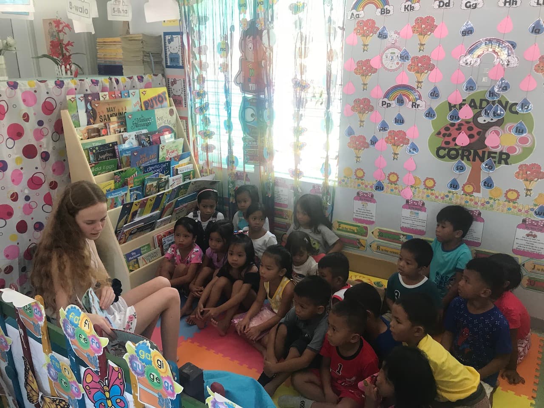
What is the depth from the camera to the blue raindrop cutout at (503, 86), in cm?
226.2
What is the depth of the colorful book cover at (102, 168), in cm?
258.6
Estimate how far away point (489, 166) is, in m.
2.40
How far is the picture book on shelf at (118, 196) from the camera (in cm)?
259.8
